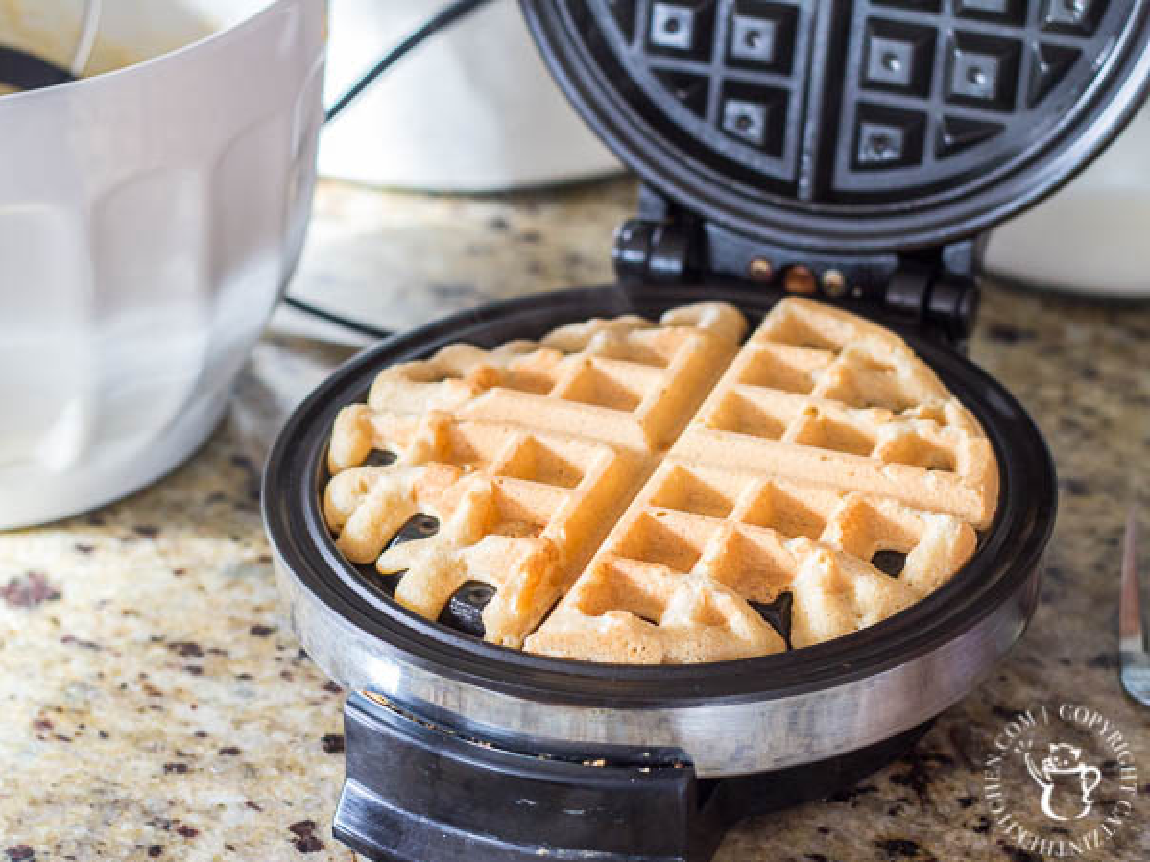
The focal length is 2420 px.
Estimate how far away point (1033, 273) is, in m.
0.782
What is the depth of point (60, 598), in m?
0.668
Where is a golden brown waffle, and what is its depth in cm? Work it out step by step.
Pixel: (665, 482)
Edge pixels: (331, 488), (993, 477)
Size in the image = sqrt((993 - 331)^2 + (488 - 477)^2) = 662 px
Physical size: about 16.5 cm
Distance = focal length * physical size / size in the image = 2420 * 16.5 / 662 = 60.3 cm
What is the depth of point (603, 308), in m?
0.679
